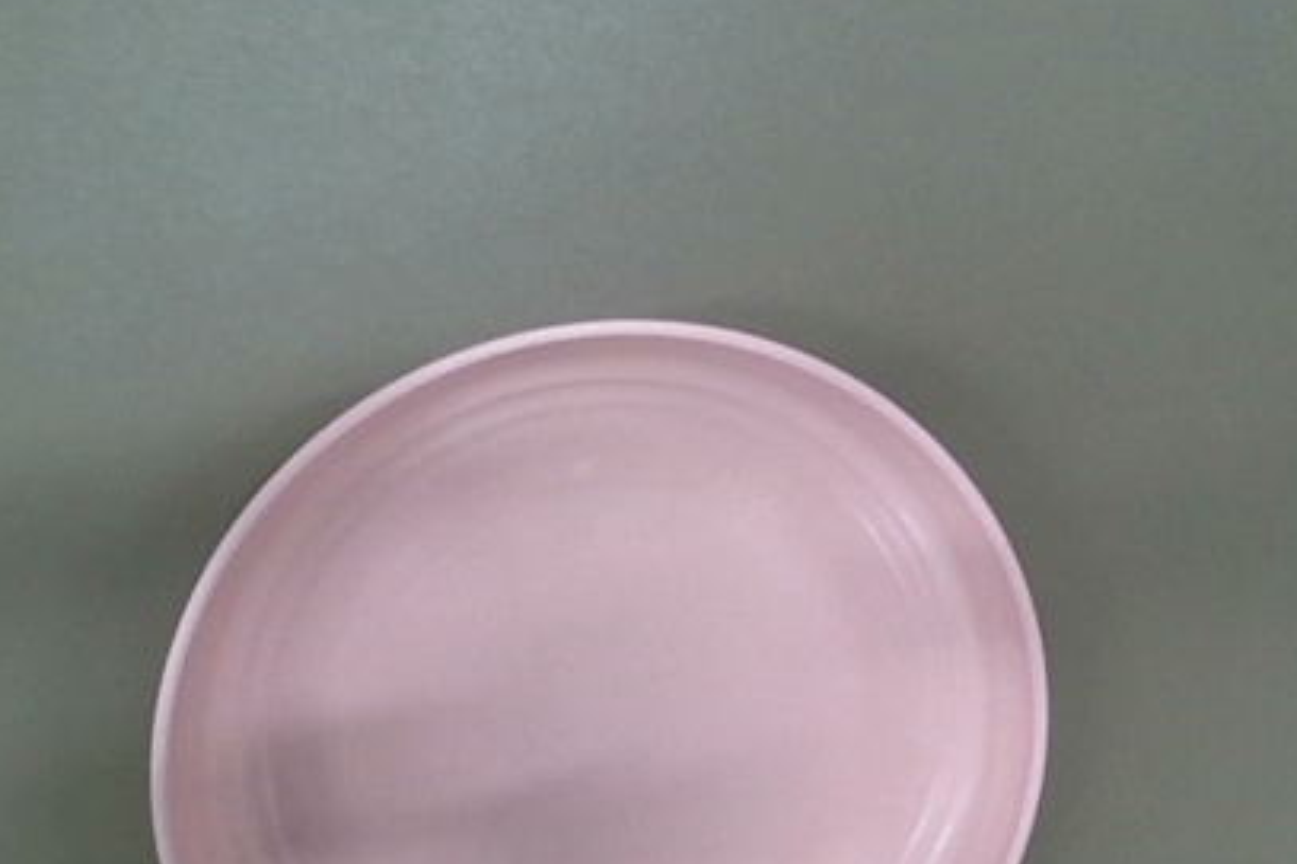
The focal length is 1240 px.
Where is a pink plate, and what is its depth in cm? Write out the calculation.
Location: (603, 693)
Endpoints: (154, 746), (1043, 746)
Size in the image = 1043 - 154 = 889 px
True size: about 19.7 cm
Distance = focal length * true size / size in the image = 1240 * 19.7 / 889 = 27.5 cm
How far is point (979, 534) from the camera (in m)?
0.274
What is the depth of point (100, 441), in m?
0.260
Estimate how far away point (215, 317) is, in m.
0.259
